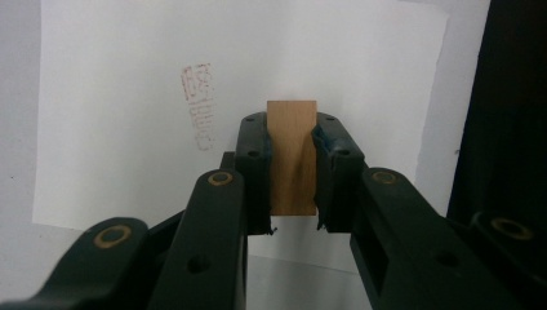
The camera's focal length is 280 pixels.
- Could you tell me how far apart the spot at pixel 392,53 and the spot at pixel 205,21 really are? Answer in inches. Just the number.
= 2.7
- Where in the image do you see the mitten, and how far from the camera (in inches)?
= Mitten not found
